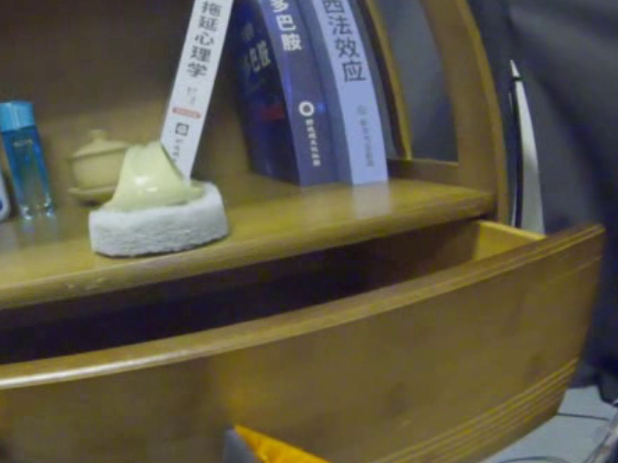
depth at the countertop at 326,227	23.9 centimetres
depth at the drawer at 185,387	13.1 centimetres
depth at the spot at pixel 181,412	13.1 centimetres
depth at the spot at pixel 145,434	12.7 centimetres
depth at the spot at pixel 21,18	41.8 centimetres
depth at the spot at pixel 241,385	13.9 centimetres
